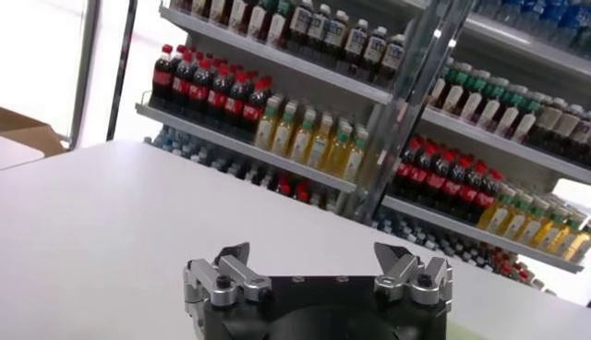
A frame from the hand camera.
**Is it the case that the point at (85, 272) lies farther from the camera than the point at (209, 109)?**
No.

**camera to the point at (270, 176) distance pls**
134 cm.

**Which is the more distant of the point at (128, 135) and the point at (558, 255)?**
The point at (128, 135).

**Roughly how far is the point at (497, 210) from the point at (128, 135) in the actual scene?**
187 cm.

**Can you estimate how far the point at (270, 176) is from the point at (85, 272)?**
105 cm.

